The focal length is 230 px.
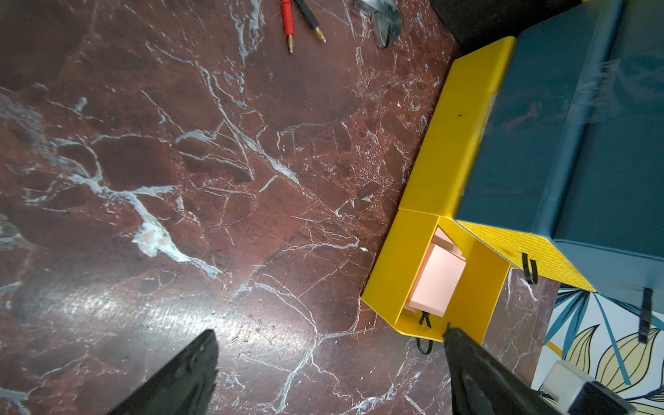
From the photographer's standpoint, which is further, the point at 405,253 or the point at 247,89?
the point at 405,253

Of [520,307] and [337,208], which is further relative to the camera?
[520,307]

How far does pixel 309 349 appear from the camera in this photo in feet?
0.84

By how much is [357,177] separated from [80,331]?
10.00 inches

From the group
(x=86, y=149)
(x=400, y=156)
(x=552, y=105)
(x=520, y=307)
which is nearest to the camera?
(x=86, y=149)

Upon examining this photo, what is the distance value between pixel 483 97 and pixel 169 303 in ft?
1.15

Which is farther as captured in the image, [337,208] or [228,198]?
[337,208]

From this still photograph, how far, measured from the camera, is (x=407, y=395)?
351 millimetres

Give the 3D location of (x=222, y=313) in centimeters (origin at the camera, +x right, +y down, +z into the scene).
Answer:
(-9.7, 8.8, 20.6)

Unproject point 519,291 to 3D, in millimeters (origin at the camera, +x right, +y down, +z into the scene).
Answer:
(414, 175, 510)

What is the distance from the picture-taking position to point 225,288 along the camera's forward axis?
8.09 inches

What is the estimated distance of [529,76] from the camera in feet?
0.72

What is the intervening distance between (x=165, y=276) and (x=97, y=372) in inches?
2.93

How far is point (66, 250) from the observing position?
153 mm

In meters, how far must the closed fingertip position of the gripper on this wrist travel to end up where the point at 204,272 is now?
0.15

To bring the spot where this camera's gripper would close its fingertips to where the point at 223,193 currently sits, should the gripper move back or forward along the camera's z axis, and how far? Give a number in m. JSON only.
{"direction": "forward", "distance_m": 0.101}

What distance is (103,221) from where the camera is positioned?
161 mm

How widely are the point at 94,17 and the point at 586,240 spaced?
0.34 meters

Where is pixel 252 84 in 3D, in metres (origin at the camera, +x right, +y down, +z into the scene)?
(-0.067, -0.098, 0.198)

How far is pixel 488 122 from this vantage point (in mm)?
236

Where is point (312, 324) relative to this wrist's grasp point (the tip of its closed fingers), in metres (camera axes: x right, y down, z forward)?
(-0.021, 0.070, 0.158)

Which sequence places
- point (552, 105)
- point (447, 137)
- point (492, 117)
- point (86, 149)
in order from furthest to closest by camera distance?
point (447, 137) > point (492, 117) > point (552, 105) > point (86, 149)

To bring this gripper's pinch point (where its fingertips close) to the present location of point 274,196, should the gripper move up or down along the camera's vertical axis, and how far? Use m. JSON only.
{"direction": "up", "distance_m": 0.060}

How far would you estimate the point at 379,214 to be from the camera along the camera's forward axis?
0.28 m

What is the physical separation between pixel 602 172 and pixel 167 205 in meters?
0.31

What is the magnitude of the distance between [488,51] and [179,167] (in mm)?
337

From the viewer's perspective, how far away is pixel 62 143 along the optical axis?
0.15 meters
